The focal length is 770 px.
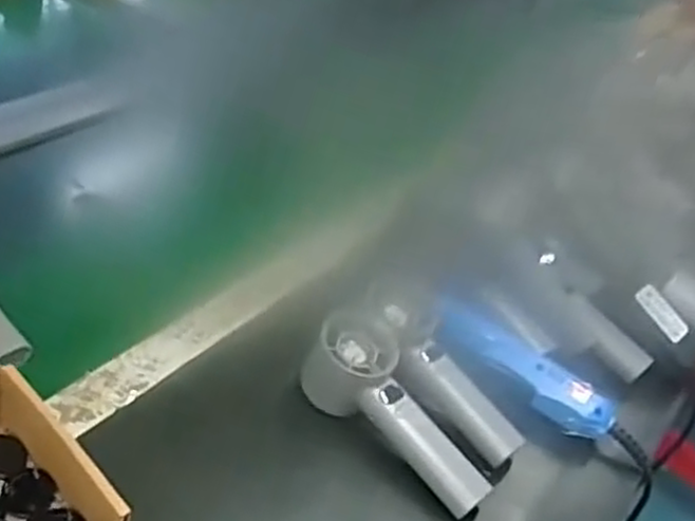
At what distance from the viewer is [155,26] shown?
1392 mm

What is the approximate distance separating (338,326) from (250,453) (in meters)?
0.113

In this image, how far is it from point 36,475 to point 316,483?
0.180 metres

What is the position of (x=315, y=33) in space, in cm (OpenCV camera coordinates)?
(-6.7, -44.8, 156.1)

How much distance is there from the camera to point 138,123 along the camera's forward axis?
3.301ft

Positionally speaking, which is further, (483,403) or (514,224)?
(514,224)

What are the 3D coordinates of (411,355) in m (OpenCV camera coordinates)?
(0.046, 0.070, 0.565)

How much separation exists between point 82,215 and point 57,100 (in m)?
0.235

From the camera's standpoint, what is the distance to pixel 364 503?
50.3cm

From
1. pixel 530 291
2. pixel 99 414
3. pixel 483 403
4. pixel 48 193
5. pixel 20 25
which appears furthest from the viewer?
pixel 20 25

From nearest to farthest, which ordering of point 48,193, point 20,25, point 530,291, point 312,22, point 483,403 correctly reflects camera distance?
point 483,403, point 530,291, point 48,193, point 20,25, point 312,22

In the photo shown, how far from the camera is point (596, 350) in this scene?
65.7cm

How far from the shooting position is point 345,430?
0.543m

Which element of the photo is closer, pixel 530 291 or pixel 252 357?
pixel 252 357

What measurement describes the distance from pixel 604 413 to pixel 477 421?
102 millimetres

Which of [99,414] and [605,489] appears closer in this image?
[99,414]

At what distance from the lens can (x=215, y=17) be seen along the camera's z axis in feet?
4.838

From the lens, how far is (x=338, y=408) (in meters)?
0.545

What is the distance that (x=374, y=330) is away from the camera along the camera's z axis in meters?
0.557

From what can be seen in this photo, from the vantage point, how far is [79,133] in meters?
0.904

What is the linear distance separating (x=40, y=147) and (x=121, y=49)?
1.962ft

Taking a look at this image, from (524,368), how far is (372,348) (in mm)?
132

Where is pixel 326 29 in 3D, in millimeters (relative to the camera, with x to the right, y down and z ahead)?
(-44, -458, 1571)
